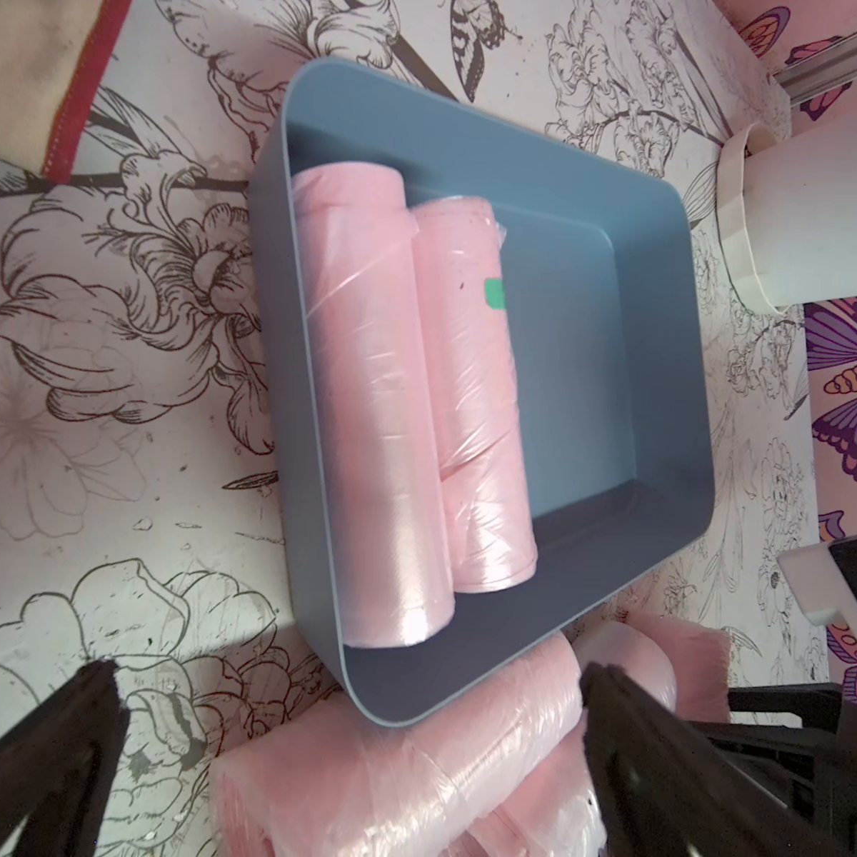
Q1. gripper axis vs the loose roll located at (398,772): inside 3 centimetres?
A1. No

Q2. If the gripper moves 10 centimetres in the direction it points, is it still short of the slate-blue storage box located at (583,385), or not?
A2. Yes

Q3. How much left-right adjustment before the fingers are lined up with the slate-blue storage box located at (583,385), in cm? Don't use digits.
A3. Right: thirteen centimetres

